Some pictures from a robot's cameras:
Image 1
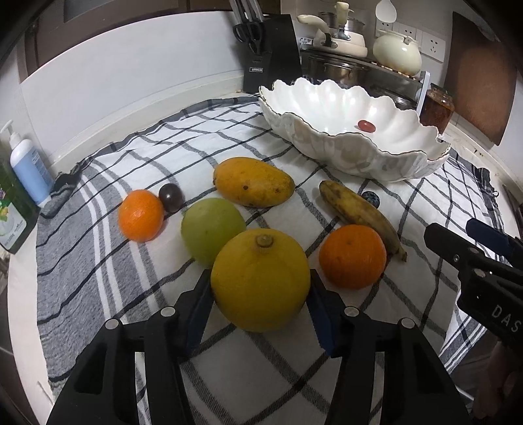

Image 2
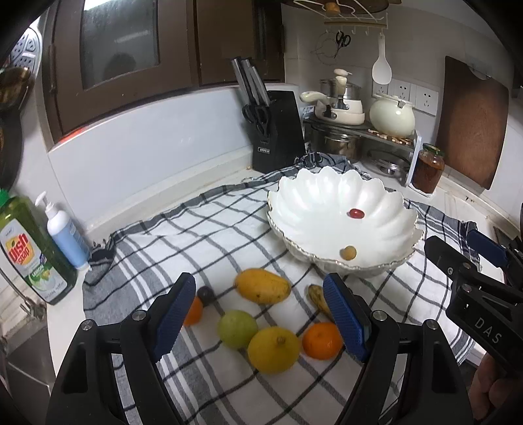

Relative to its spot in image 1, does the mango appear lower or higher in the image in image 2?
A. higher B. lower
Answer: B.
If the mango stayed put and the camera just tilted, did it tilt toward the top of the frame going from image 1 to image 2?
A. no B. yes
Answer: B.
